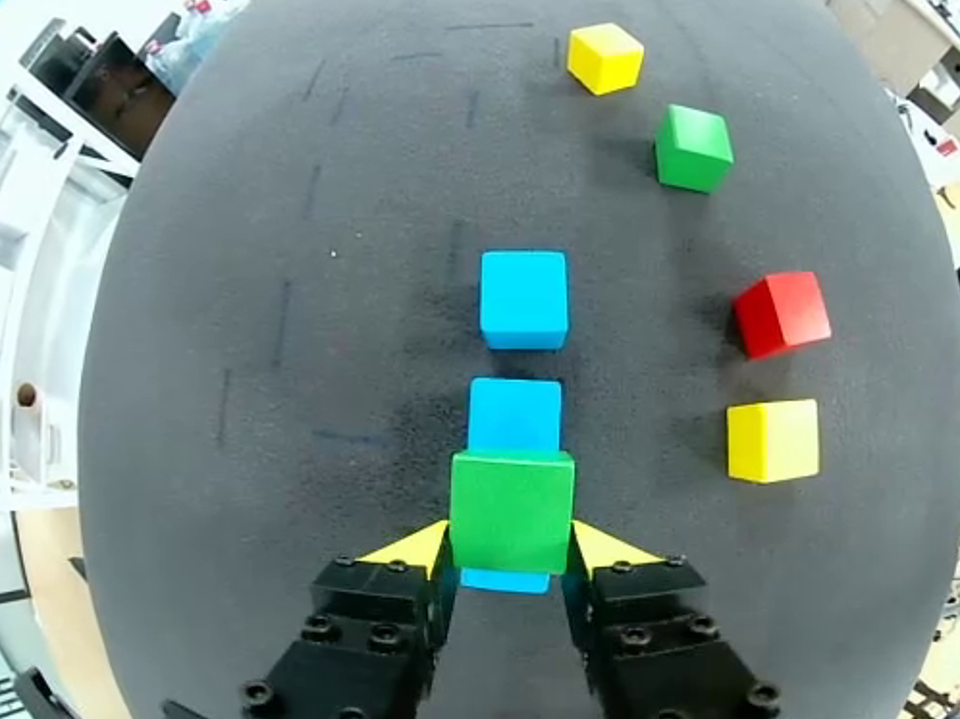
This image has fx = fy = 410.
**To avoid crossing, the arm entering from the image's right edge should take which object, the end blue cube near (521, 282) or the red cube near (783, 317)?
A) the end blue cube
B) the red cube**
B

**Suppose the red cube near (783, 317) gets bumped rightward in the photo. Does that move it toward the centre?
A) no
B) yes**
A

**Would it be incorrect to say the end blue cube near (521, 282) sits farther from the lens than the green cube near (513, 498)?
A) yes
B) no**
B

**If the robot kept only the right half of the image, would the yellow cube near (773, 436) still be visible?
A) yes
B) no**
A

